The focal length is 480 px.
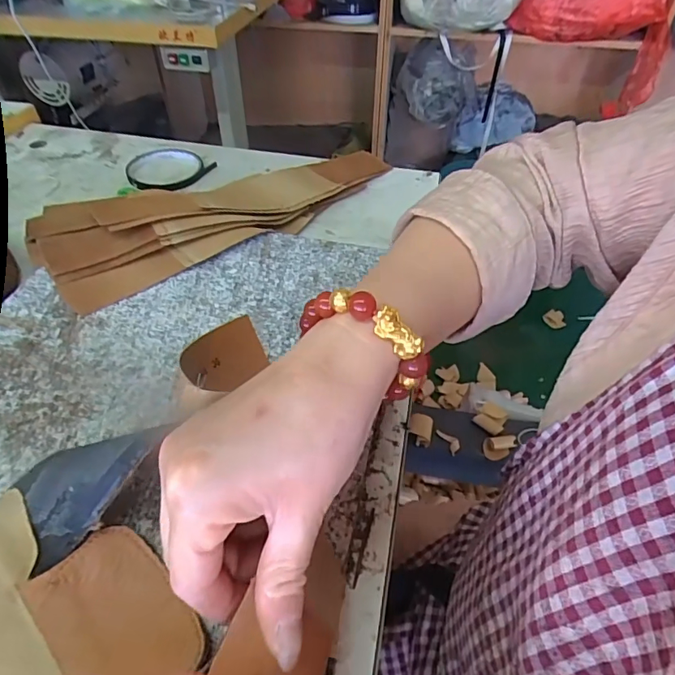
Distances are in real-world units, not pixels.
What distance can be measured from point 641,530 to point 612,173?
0.563 ft

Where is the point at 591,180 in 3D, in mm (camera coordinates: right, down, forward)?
(132, -82, 251)

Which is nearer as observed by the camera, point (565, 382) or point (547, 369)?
point (565, 382)

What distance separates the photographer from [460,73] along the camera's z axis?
1.623m

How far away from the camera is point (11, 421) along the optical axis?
304 millimetres

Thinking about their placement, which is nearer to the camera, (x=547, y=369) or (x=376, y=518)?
(x=376, y=518)

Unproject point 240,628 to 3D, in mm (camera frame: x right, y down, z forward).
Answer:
(-37, 112, 186)

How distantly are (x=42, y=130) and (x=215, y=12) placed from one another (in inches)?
28.62

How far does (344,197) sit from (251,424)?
39.9 cm

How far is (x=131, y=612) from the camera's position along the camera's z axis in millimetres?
228

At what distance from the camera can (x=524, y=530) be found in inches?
8.99

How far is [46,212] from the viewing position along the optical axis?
1.538ft

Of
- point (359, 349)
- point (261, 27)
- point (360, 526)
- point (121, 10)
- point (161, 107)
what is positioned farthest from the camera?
point (161, 107)

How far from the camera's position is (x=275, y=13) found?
5.160ft

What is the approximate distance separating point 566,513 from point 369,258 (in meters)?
0.281

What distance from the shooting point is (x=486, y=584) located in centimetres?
23.9

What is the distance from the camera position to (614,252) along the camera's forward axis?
0.264 metres

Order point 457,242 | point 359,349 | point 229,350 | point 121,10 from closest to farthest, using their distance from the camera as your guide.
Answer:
point 359,349 → point 457,242 → point 229,350 → point 121,10

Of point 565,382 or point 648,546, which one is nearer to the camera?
point 648,546

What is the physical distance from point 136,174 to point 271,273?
26.0 centimetres

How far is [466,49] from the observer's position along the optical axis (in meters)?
1.554

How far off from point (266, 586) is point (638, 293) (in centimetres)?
20.7

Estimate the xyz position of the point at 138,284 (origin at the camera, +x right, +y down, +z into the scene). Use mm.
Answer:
(-163, -43, 395)
